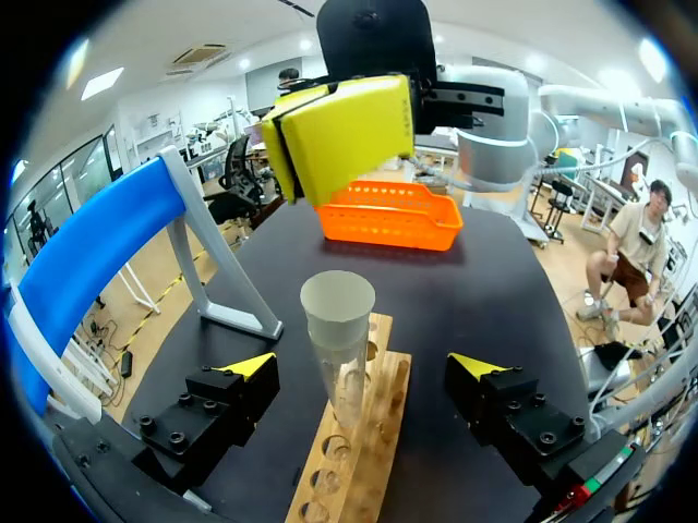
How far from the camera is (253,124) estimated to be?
167.9 centimetres

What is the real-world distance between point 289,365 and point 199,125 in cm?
284.9

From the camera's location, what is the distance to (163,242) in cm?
209.1

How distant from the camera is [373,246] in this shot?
46.4 cm

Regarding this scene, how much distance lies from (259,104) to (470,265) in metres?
6.468

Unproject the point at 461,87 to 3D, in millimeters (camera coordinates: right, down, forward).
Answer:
(56, -103, 88)

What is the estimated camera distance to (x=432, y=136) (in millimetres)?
1867

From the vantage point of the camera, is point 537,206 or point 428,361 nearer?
point 428,361

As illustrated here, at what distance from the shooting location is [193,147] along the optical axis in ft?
10.552

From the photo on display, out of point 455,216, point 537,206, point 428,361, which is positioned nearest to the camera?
point 428,361

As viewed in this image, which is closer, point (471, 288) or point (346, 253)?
point (471, 288)

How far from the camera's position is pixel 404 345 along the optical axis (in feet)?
0.968

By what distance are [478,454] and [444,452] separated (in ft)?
0.138

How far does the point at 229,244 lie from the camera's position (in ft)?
6.268

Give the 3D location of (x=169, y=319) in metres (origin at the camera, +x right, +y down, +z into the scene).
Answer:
(-1.383, 0.341, 1.231)

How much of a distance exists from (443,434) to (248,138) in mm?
1884

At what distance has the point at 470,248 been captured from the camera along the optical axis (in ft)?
1.500

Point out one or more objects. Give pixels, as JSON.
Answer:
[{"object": "pale stopper", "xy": [339, 298]}, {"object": "clear test tube", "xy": [336, 353]}]
